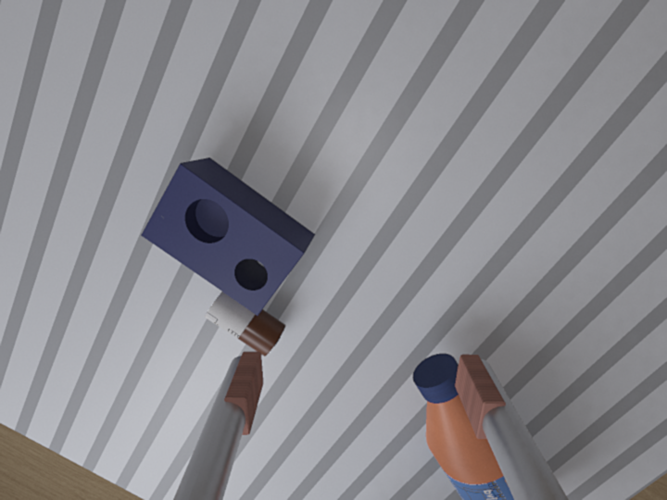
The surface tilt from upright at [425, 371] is 0°.
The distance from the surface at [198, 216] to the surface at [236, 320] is 0.073 meters.
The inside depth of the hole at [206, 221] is 0.014 meters.
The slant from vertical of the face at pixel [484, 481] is 84°.
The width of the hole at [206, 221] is 0.026 meters.
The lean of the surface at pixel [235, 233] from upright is 90°.
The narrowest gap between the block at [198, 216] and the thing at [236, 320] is 0.012 meters.
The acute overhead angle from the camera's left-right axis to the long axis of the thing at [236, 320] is 35°.
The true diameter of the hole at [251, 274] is 0.021 meters.
